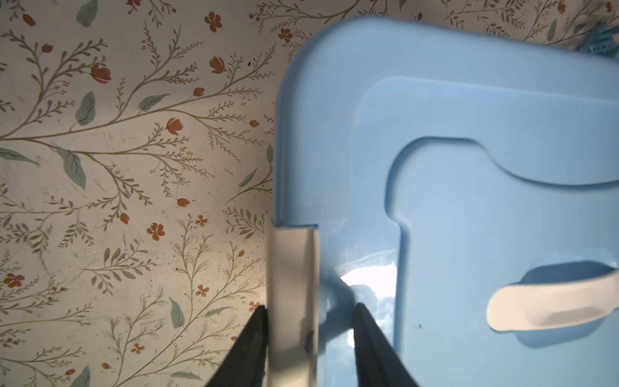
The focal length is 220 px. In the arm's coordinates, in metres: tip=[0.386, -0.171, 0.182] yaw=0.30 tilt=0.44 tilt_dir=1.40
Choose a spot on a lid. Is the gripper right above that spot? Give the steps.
Lid: pixel (448, 137)
Spot straight below the gripper: (307, 319)
Gap right in the picture ≈ 0.063 m
Gap up in the picture ≈ 0.074 m
Picture right, in the arm's axes = (cos(yaw), sin(yaw)) = (cos(0.30), sin(0.30)) = (0.955, 0.296)
Picture up, in the arm's axes = (-sin(yaw), cos(yaw)) = (-0.296, 0.955)
Move = gap right · picture right + gap up · picture up = 0.063 · (0.955, 0.296) + 0.074 · (-0.296, 0.955) = (0.038, 0.089) m
New position = tip + move = (0.386, -0.171) + (0.038, 0.089) = (0.424, -0.082) m
Length of the move = √(0.038² + 0.089²) = 0.097 m
Lined up (within 0.02 m)? 0.097 ≥ 0.02, so no
